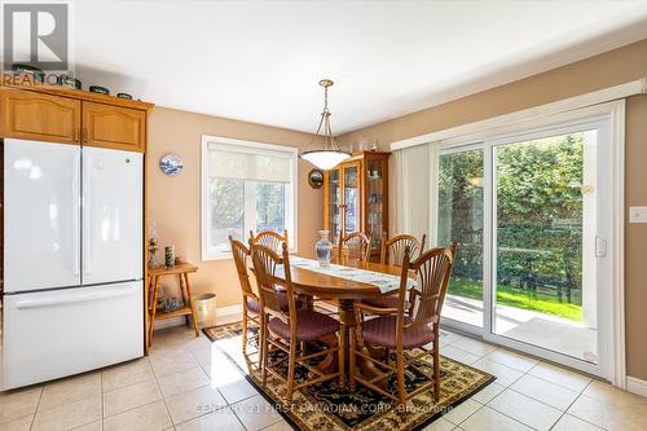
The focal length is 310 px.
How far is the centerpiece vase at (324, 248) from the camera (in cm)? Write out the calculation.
Edge pixels: (323, 229), (323, 266)
True span ≈ 32.7 cm
Span in pixels = 266 - 229 = 37 px
Distance from the camera = focal length * true span / span in pixels = 310 * 32.7 / 37 = 274.0 cm
